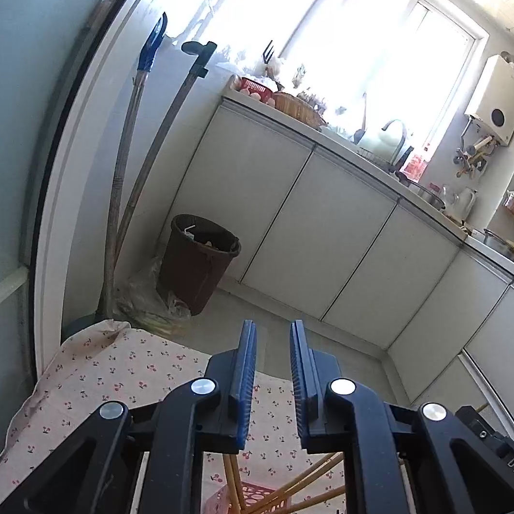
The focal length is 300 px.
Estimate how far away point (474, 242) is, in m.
1.08
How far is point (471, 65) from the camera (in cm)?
137.0
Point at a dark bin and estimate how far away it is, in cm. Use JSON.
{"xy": [192, 269], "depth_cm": 94.2}
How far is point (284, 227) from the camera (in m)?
1.18
